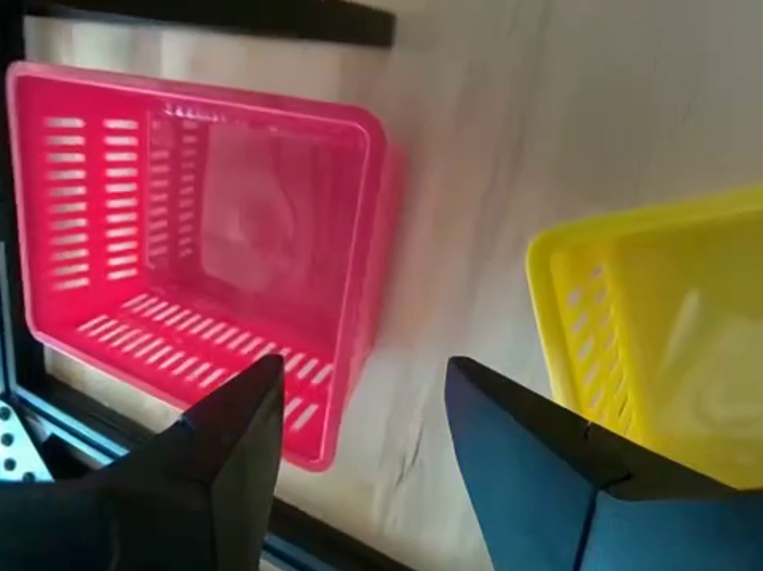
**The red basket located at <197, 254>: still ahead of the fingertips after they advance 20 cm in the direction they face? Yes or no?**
No

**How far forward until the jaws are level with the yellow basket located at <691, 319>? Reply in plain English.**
About 4.7 cm.

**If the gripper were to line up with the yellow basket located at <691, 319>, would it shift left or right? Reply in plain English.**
For the yellow basket located at <691, 319>, it's right.

